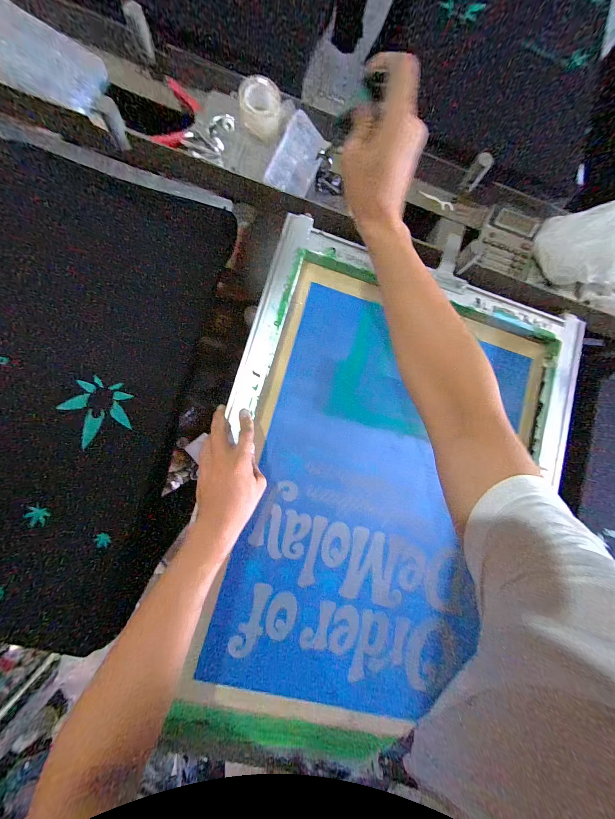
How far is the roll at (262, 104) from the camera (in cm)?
42.6
